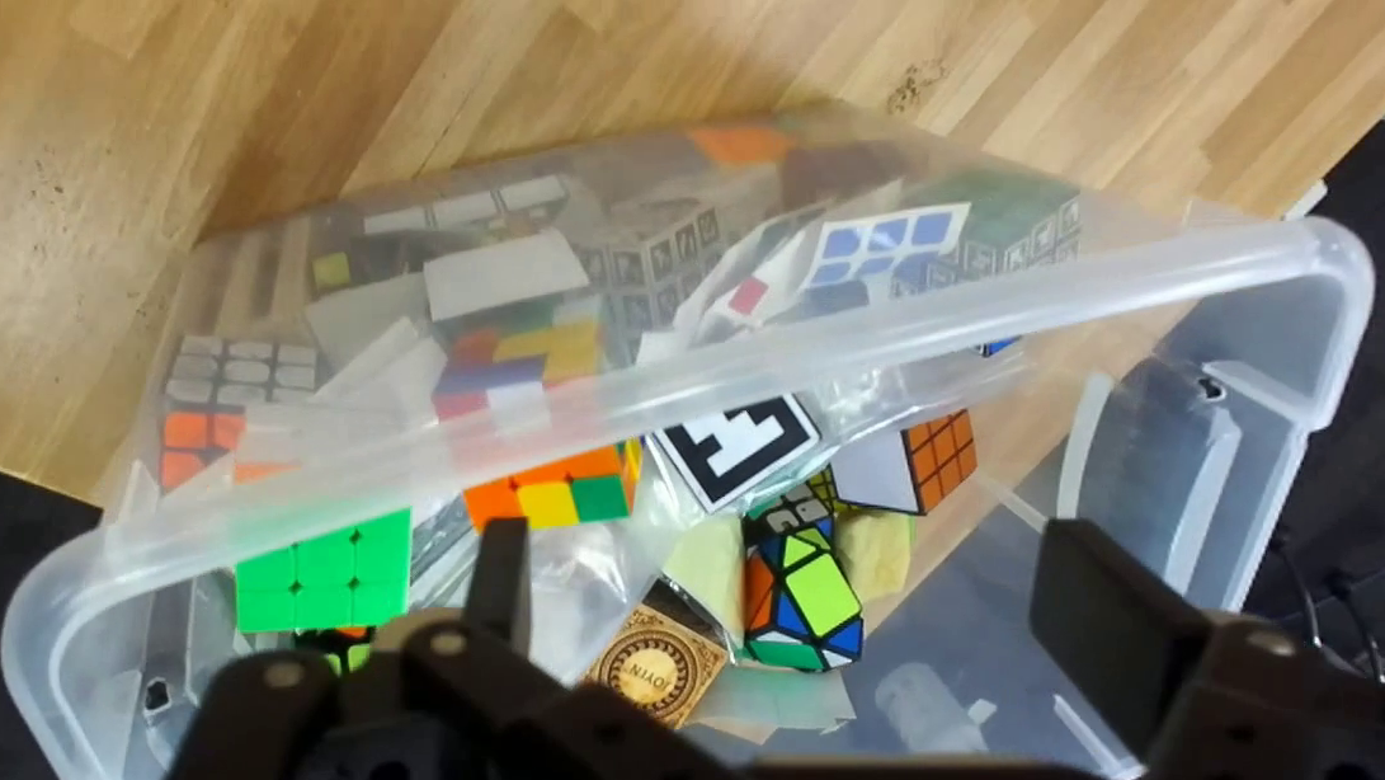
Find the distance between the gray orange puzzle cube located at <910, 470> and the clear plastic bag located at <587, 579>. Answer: 7.0 in.
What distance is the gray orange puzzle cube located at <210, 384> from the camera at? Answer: 13.0 in.
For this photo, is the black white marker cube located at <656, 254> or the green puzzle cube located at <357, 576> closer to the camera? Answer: The green puzzle cube.
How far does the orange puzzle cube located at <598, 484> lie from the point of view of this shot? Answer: 12.1 in.
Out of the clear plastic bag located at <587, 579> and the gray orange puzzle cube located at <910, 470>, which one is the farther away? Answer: The gray orange puzzle cube.
